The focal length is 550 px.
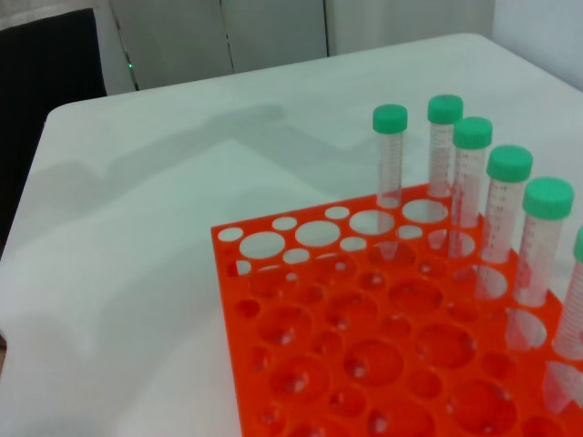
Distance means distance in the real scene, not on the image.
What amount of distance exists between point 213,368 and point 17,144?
3.350 ft

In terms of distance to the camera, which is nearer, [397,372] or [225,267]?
[397,372]

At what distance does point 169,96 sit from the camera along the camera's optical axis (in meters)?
0.704

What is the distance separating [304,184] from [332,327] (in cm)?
23.9

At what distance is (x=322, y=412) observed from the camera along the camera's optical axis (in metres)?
0.252

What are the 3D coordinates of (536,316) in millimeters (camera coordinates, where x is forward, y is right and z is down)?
(276, 119, 48)

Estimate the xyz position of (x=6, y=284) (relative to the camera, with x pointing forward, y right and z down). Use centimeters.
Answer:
(43.0, -22.4, 5.0)

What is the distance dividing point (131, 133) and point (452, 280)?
0.436 meters

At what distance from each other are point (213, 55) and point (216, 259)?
1.795 metres

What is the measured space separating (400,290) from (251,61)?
6.038 feet

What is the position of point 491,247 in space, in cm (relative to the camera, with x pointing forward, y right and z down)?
(30.8, 10.7, 1.5)

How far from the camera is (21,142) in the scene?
1.183 m

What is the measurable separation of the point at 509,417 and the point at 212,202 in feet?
1.062

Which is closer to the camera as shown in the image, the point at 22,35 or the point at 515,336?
the point at 515,336

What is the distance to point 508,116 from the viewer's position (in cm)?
58.7

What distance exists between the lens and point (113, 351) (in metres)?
0.366

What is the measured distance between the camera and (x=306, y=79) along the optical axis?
0.716 meters

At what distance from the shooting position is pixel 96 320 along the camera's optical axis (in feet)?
1.283

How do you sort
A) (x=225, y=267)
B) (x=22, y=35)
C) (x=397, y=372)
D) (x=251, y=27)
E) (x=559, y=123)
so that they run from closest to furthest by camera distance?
(x=397, y=372)
(x=225, y=267)
(x=559, y=123)
(x=22, y=35)
(x=251, y=27)

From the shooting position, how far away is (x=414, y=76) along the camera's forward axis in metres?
0.693

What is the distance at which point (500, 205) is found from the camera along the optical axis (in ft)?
0.947

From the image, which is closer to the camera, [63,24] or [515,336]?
[515,336]

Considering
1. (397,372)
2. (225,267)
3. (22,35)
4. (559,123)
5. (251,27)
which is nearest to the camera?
(397,372)
